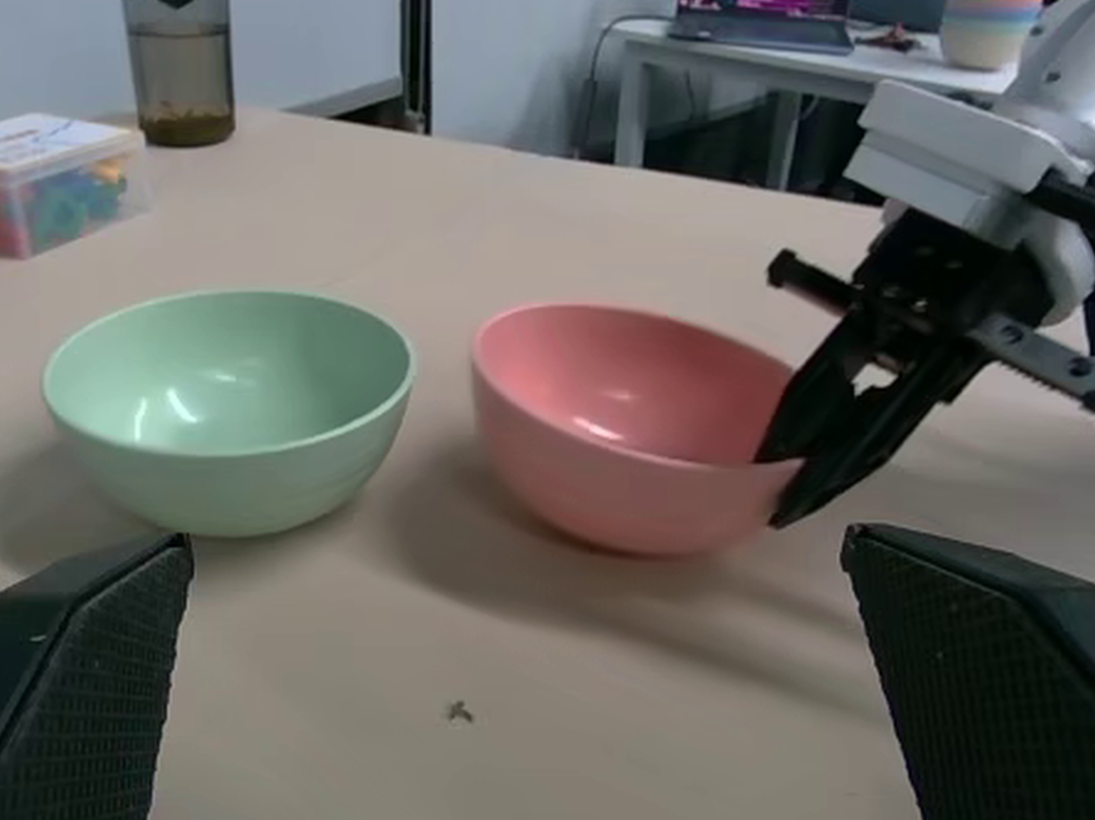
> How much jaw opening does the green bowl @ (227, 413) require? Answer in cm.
11.2 cm
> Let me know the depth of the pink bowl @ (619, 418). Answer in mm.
397 mm
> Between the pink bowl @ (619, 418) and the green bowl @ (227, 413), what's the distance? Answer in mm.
160 mm
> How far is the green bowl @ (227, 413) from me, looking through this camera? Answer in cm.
39.5 cm
